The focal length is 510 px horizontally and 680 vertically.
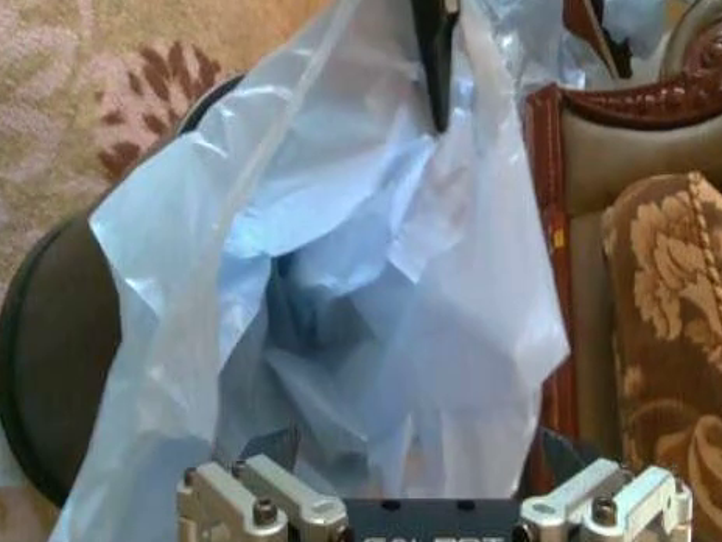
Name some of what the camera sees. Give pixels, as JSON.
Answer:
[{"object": "bin", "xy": [52, 346]}, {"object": "bag", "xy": [355, 253]}]

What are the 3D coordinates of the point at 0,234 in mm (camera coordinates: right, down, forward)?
(-297, -23, 435)

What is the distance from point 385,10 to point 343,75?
25mm

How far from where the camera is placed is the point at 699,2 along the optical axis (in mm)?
927

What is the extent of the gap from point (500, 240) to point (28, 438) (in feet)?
1.24

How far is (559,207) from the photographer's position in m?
1.00

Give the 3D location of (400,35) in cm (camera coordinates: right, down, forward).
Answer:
(1.6, -6.9, 19.8)

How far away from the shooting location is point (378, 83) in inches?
7.88

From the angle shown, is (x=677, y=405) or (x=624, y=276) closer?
(x=677, y=405)

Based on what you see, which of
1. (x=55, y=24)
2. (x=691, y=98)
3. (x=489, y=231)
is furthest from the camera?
(x=691, y=98)

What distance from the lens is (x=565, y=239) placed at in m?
0.97

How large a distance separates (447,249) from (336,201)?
5.0cm

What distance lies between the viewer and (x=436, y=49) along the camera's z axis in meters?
0.20

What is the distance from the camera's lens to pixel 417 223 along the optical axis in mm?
217

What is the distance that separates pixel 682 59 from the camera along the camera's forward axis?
3.036ft

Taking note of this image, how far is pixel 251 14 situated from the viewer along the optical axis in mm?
691

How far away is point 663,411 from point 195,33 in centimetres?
72.4

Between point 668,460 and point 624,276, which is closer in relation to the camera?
point 668,460
